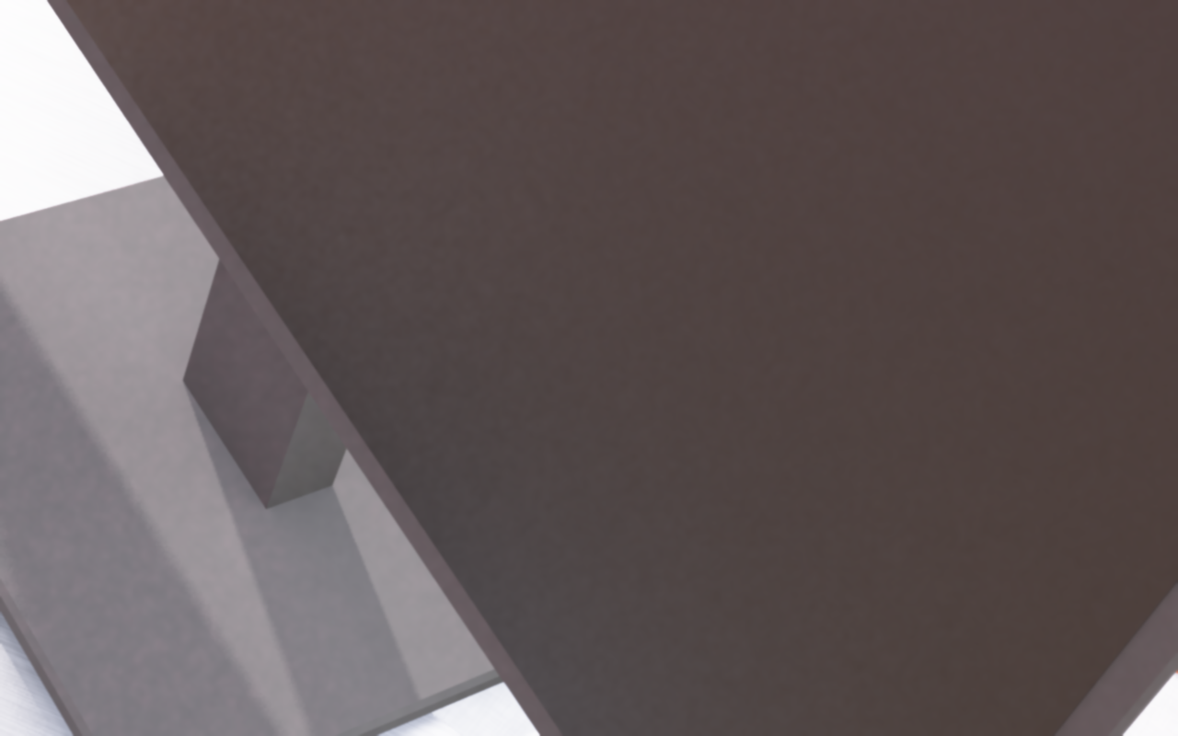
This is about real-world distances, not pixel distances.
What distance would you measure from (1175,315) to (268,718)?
15.25 inches

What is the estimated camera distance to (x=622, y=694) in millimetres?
721

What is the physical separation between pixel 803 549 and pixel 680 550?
49 mm

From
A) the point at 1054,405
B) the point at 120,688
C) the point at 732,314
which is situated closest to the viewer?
the point at 1054,405

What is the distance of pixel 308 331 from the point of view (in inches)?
31.57

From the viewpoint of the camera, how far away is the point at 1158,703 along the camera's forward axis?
3.124 feet

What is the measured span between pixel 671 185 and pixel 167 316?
318 mm

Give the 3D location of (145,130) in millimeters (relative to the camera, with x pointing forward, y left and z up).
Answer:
(850, 136, 73)

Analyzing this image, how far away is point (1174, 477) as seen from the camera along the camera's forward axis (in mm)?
537

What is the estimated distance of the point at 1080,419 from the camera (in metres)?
0.554

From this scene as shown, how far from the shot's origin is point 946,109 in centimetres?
56.0

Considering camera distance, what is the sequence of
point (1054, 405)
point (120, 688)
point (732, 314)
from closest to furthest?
point (1054, 405) < point (732, 314) < point (120, 688)

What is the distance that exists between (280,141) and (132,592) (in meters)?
0.155

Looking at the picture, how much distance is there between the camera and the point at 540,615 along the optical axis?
743 mm

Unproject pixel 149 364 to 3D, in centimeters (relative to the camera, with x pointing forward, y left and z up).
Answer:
(90.1, 14.2, 0.1)

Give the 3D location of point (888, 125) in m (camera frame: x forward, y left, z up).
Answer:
(0.575, -0.062, 0.050)

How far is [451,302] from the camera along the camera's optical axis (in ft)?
2.408

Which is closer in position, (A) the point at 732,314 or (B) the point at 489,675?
(A) the point at 732,314

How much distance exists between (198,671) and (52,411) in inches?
4.05

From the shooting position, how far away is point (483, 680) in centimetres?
86.5

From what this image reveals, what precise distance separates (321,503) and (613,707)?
191 mm

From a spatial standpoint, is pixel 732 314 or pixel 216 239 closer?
pixel 732 314

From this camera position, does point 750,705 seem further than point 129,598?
No
